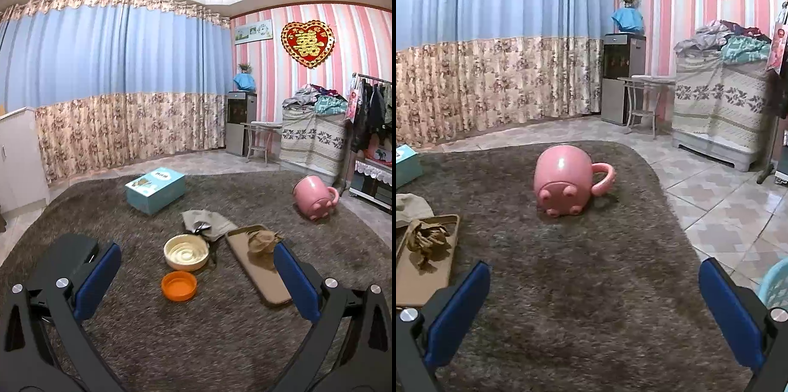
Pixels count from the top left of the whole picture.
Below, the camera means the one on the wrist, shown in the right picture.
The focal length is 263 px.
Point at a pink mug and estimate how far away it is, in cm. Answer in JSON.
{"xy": [568, 184], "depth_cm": 30.6}
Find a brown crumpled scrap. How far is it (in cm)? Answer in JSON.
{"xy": [428, 238], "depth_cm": 23.4}
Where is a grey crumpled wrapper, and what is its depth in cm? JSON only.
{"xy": [401, 207], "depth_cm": 28.9}
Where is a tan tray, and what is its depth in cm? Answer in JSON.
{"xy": [415, 280], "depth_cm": 21.0}
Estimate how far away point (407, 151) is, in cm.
39.3
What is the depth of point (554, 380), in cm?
14.4
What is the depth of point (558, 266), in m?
0.248
